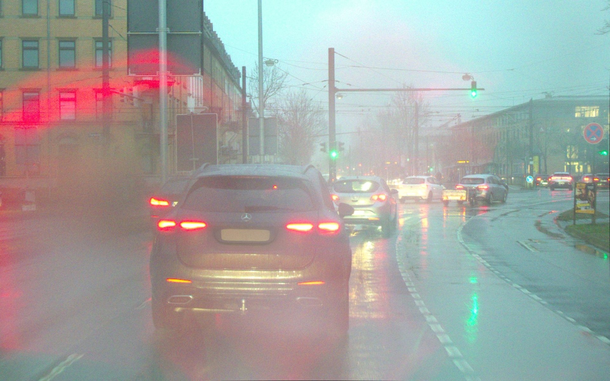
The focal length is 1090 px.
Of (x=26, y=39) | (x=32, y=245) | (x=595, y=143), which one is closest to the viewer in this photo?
(x=32, y=245)

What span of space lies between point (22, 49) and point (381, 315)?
214 ft

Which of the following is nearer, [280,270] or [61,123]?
[280,270]

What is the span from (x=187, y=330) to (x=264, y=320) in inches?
26.0

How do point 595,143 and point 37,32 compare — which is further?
point 37,32

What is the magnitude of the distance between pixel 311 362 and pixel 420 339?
96 centimetres

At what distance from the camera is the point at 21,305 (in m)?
12.9

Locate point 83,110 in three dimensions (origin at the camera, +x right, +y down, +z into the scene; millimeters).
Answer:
(-14506, -5002, 71899)

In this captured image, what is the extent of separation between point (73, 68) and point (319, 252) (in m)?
64.7

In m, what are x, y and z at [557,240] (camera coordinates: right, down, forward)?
(7.20, 1.53, 30.82)

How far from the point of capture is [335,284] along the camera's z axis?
365 inches

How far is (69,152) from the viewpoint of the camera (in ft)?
235

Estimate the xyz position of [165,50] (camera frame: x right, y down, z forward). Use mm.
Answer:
(-4418, -4333, 34938)

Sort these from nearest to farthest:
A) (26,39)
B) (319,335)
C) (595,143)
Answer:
(319,335) < (595,143) < (26,39)

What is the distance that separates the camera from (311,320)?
9.20 metres

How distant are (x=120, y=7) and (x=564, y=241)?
155 feet

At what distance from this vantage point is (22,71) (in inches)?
2797

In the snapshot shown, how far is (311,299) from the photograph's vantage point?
9.25 m

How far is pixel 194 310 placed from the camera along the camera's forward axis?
9278 mm

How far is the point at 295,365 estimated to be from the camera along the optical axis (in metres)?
9.13

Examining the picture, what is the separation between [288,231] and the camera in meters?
9.31

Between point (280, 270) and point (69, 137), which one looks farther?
point (69, 137)

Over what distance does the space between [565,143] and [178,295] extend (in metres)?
23.1
